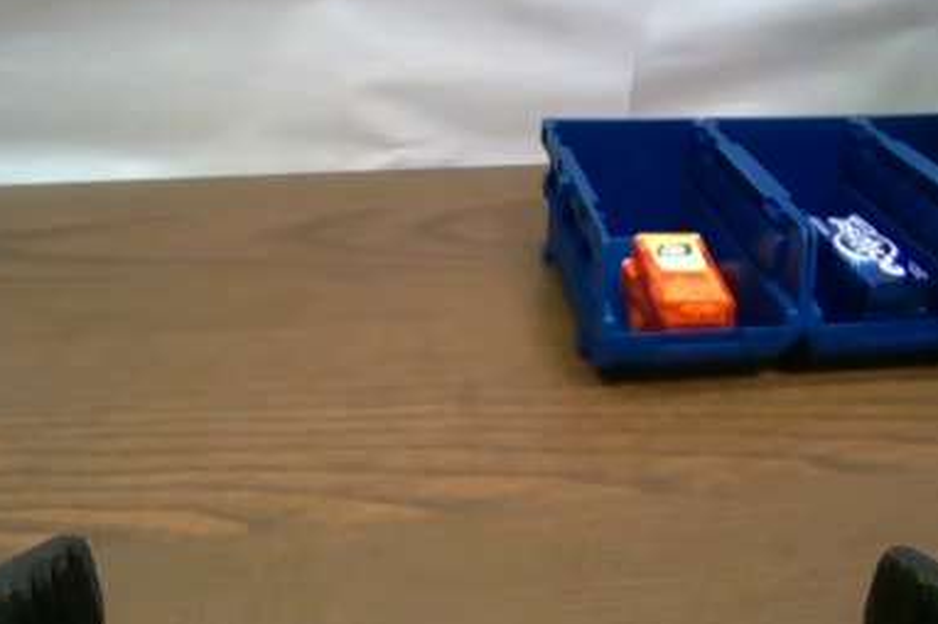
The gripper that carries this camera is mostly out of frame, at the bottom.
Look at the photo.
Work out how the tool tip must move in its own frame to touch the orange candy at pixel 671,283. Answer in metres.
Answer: right 0.082 m, down 0.094 m, forward 0.290 m
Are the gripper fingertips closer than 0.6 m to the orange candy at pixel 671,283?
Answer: yes
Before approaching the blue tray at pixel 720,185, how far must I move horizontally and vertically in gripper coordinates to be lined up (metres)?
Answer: right 0.118 m, down 0.067 m
